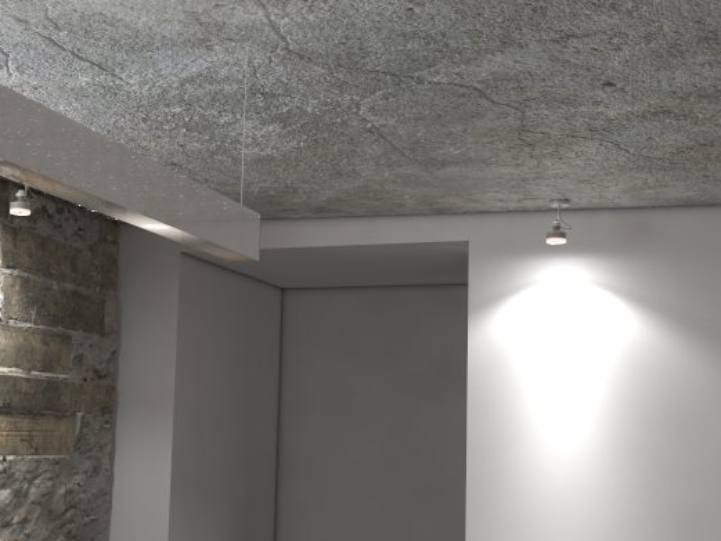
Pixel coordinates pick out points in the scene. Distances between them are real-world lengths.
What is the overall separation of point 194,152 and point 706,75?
1701mm

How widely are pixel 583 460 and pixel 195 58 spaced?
2537 mm

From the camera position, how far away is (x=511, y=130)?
3729 millimetres

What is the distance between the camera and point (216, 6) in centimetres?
267

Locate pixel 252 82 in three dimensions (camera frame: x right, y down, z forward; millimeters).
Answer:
(-287, -500, 3244)

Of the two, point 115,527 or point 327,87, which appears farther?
point 115,527

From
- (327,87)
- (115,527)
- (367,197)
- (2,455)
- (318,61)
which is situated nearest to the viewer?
(318,61)

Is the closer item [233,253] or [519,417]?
[233,253]

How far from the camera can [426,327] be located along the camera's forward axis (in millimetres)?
6480

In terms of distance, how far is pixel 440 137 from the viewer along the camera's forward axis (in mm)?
3827

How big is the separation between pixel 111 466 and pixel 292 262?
49.3 inches

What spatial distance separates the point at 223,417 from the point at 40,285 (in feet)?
4.59

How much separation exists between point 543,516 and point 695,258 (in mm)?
1154

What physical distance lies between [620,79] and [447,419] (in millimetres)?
3439

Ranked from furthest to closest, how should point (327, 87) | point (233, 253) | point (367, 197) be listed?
point (367, 197)
point (327, 87)
point (233, 253)

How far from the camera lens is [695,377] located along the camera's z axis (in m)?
4.77

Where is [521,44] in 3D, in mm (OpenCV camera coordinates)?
(373, -529, 2919)

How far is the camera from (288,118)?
362cm

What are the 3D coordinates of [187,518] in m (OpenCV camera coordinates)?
(-0.78, 1.11, 5.46)

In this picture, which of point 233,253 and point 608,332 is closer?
point 233,253

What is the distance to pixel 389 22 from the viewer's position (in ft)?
9.07

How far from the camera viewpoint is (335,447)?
21.4ft

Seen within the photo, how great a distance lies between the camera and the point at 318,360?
21.7 feet
